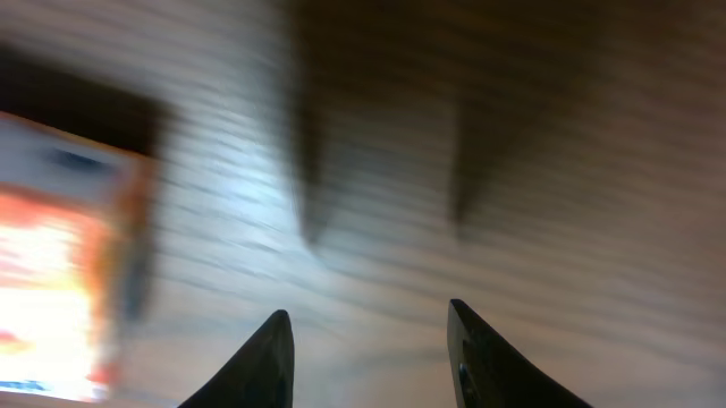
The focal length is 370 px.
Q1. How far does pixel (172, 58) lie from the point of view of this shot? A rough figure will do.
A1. Looks like 3 in.

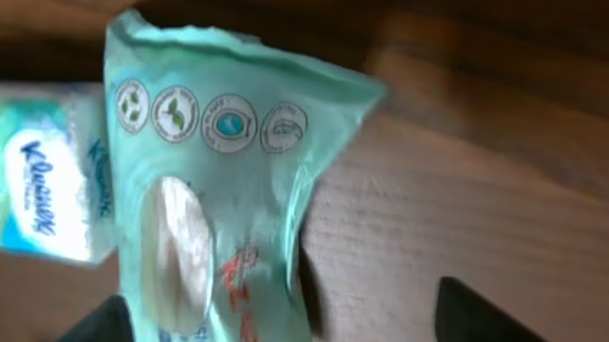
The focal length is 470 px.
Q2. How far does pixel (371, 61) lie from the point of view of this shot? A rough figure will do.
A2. Looks like 5 in.

